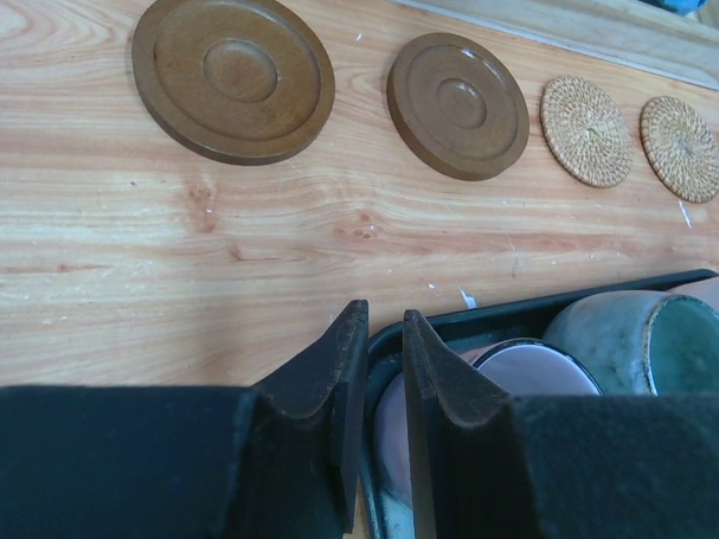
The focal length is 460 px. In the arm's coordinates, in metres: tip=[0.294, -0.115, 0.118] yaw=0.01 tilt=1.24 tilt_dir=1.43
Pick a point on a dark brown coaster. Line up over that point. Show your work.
Dark brown coaster: pixel (235, 76)
Where the gripper would land: (304, 355)
Error right in the image ≈ -0.056 m
Error up in the image ≈ 0.149 m
Image right, in the arm's axes = (cos(yaw), sin(yaw)) = (cos(0.01), sin(0.01)) = (1.000, 0.010)
Image up, in the arm's axes = (-sin(yaw), cos(yaw)) = (-0.010, 1.000)
Move = error right × image right + error up × image up = -0.056 × (1.000, 0.010) + 0.149 × (-0.010, 1.000) = (-0.057, 0.148) m
Goal = tip + move = (0.294, -0.115) + (-0.057, 0.148) = (0.237, 0.033) m
Distance to move = √((-0.057)² + 0.148²) = 0.159 m
Lined up before moving (within 0.02 m)? 0.159 ≥ 0.02, so no
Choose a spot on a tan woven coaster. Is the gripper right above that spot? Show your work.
Tan woven coaster: pixel (585, 130)
Where the gripper would land: (304, 355)
Error right in the image ≈ 0.212 m
Error up in the image ≈ 0.192 m
Image right, in the arm's axes = (cos(yaw), sin(yaw)) = (cos(0.01), sin(0.01)) = (1.000, 0.010)
Image up, in the arm's axes = (-sin(yaw), cos(yaw)) = (-0.010, 1.000)
Move = error right × image right + error up × image up = 0.212 × (1.000, 0.010) + 0.192 × (-0.010, 1.000) = (0.210, 0.194) m
Goal = tip + move = (0.294, -0.115) + (0.210, 0.194) = (0.504, 0.079) m
Distance to move = √(0.210² + 0.194²) = 0.286 m
Lined up (within 0.02 m)? 0.286 ≥ 0.02, so no
